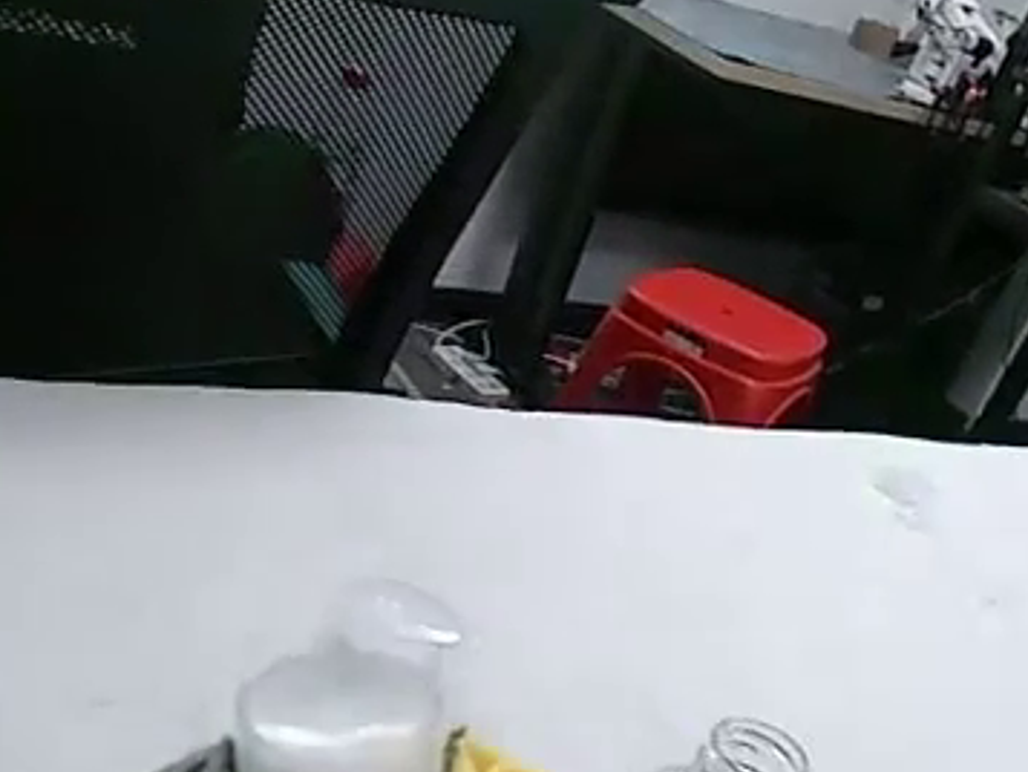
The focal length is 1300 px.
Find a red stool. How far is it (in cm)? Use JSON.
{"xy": [686, 326], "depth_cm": 165.1}
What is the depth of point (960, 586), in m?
0.557
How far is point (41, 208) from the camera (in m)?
0.567
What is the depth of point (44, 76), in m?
0.510
